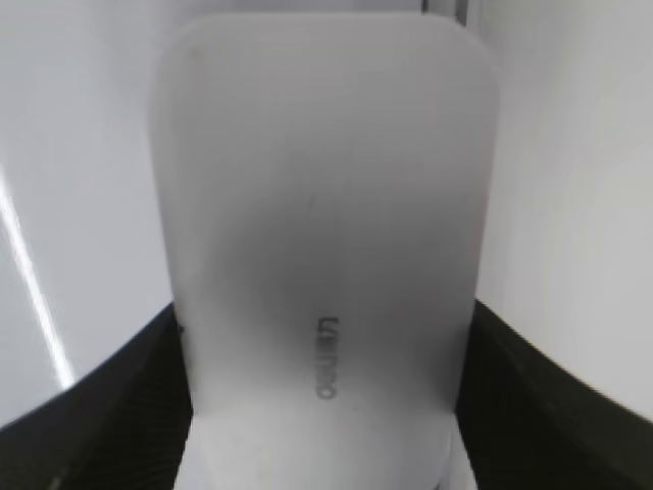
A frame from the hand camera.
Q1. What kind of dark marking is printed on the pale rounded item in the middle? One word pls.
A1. Lettering

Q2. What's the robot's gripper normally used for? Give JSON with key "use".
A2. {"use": "grasping and holding objects"}

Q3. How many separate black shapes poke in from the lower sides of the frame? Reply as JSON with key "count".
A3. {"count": 2}

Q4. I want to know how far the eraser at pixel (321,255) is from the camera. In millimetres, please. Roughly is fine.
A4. 102

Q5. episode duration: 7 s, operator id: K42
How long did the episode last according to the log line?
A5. The episode lasted 7 s.

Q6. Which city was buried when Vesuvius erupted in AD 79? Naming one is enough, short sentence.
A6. Pompeii was buried by the eruption of Vesuvius in AD 79.

